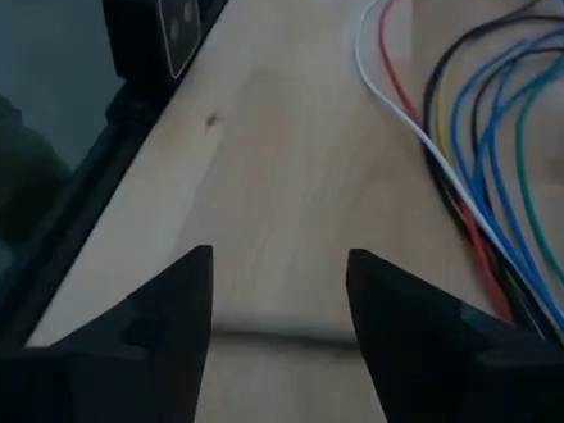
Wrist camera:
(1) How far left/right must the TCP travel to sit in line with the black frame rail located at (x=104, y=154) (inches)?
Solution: Just about 2.8 in left.
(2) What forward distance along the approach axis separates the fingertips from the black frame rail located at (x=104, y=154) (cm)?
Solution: Around 8.7 cm forward.
